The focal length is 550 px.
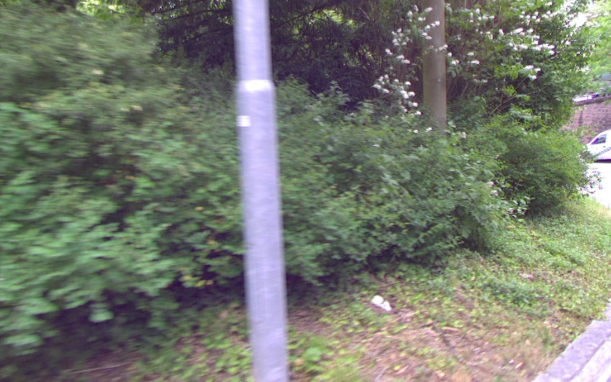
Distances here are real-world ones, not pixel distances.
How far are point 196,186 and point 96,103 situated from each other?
935 mm

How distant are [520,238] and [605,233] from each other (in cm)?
241

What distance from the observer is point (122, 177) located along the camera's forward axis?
3.17m

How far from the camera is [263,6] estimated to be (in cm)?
271

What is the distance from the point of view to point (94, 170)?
10.9ft

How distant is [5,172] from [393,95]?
4.92 m

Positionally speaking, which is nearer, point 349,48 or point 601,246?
point 601,246

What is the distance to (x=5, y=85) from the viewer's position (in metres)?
3.10

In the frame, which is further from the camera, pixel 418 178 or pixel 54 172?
pixel 418 178

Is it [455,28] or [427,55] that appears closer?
[427,55]

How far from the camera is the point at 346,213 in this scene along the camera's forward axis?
4900mm

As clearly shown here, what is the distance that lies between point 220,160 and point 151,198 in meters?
1.40

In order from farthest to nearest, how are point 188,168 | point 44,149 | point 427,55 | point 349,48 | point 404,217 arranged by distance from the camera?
point 349,48
point 427,55
point 404,217
point 188,168
point 44,149

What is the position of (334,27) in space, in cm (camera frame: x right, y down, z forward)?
(61, -328, 1145)

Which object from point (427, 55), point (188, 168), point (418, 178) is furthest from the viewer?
point (427, 55)

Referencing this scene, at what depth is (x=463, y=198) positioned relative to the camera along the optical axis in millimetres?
5771

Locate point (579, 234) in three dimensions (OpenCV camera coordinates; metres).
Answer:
(3.77, 0.55, 8.16)

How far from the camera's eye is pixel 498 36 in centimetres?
778

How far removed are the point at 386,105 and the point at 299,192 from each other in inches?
149

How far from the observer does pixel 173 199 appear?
12.9ft

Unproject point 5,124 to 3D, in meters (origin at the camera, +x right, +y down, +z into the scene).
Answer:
(-1.53, -0.32, 2.69)

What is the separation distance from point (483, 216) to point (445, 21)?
3.06 meters

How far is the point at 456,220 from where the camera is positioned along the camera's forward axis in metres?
6.17
